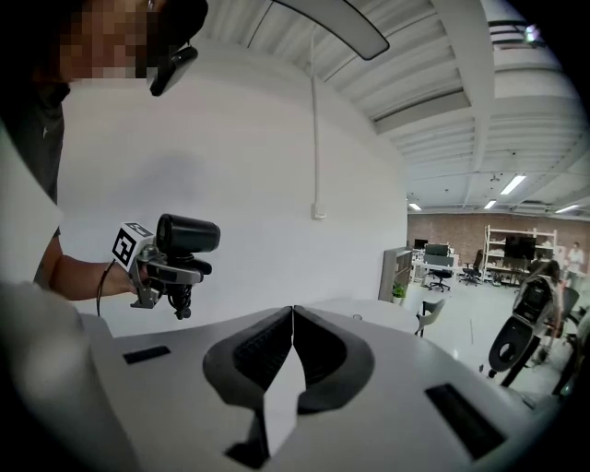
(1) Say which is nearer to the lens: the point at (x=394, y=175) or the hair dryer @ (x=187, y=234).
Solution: The hair dryer @ (x=187, y=234)
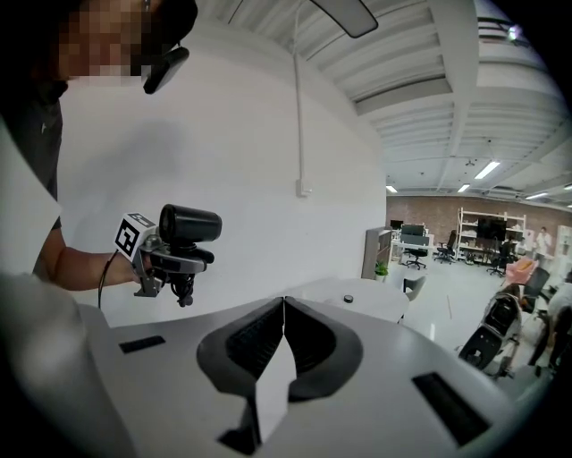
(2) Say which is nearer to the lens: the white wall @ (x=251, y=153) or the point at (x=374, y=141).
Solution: The white wall @ (x=251, y=153)
